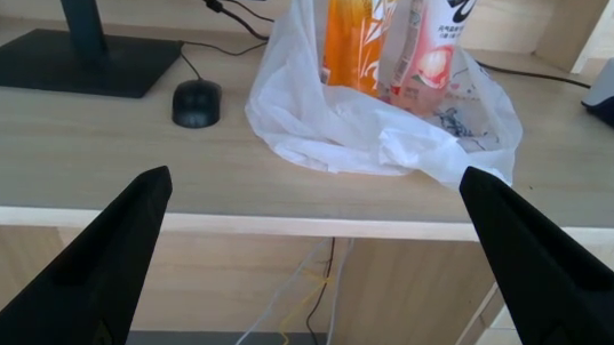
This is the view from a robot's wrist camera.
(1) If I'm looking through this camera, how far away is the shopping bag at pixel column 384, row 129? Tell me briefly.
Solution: About 29.0cm.
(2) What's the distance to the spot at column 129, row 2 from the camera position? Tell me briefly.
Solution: Its depth is about 62.6cm.
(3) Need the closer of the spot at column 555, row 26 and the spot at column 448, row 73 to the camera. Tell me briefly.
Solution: It's the spot at column 448, row 73.
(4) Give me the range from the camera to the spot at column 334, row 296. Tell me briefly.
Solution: Estimated at 101.4cm.
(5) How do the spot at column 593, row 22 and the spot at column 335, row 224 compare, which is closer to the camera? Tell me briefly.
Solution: The spot at column 335, row 224 is closer.
